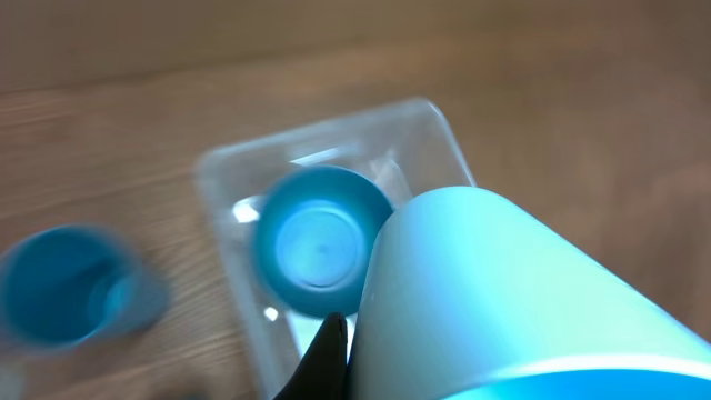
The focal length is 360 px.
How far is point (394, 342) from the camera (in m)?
0.068
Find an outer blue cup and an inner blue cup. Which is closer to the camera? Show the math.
Outer blue cup: pixel (82, 295), depth ≈ 35.4 cm
Inner blue cup: pixel (327, 210), depth ≈ 45.9 cm
Comparison: 35.4 < 45.9
Closer: outer blue cup
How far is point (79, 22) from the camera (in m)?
0.511
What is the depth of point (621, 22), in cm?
74.9
